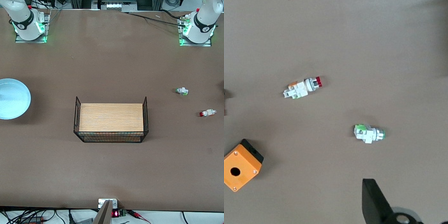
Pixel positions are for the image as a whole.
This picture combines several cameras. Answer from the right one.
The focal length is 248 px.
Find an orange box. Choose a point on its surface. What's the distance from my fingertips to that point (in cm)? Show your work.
Where the fingertips would meet: at (290, 185), depth ≈ 16.4 cm
Orange box: at (237, 167), depth ≈ 53.4 cm
Ahead = object depth - fingertip depth = 53.4 - 16.4 = 37.0 cm
Right of the fingertips ≈ -13.8 cm
Down from the fingertips ≈ 10.0 cm
Straight-line distance = sqrt(ahead^2 + right^2 + down^2) = sqrt(37.0^2 + (-13.8)^2 + 10.0^2) = 40.7 cm
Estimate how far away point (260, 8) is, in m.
0.511
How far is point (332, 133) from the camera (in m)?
0.578
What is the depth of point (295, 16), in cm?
51.3
